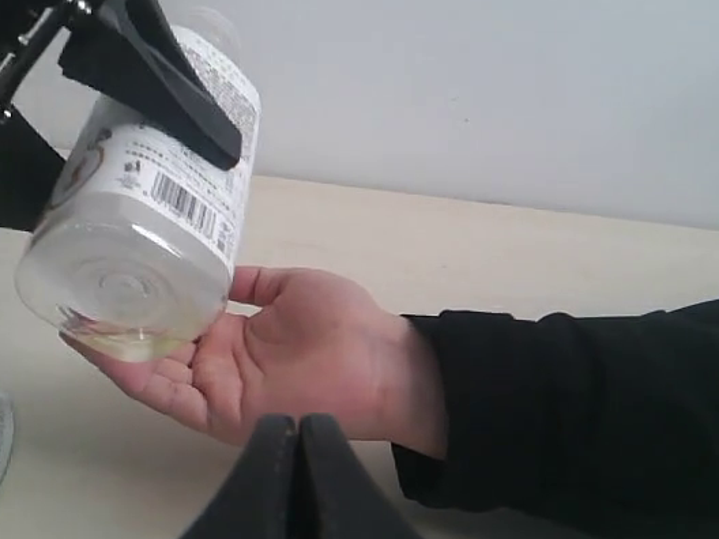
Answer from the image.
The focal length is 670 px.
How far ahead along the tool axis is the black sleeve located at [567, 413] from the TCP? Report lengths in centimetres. 12.6 cm.
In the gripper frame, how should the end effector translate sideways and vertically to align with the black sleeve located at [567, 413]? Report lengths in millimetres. Right 106 mm, down 68 mm.
